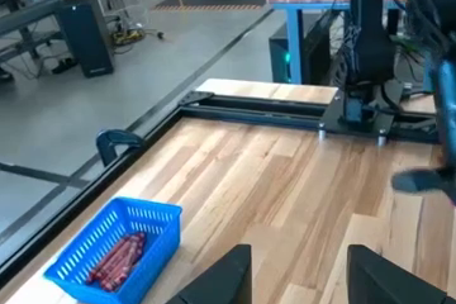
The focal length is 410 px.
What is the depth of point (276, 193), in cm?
63.8
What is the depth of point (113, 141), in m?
0.769
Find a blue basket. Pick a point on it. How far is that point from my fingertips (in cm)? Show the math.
Where the fingertips would meet: at (303, 266), depth ≈ 11.0 cm
Blue basket: at (129, 215), depth ≈ 58.3 cm
Ahead = object depth - fingertip depth = 58.3 - 11.0 = 47.3 cm
Right of the fingertips ≈ -20.3 cm
Down from the fingertips ≈ 1.1 cm
Distance = √(ahead² + right² + down²) = √(47.3² + (-20.3)² + 1.1²) = 51.5 cm
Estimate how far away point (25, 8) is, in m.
3.256
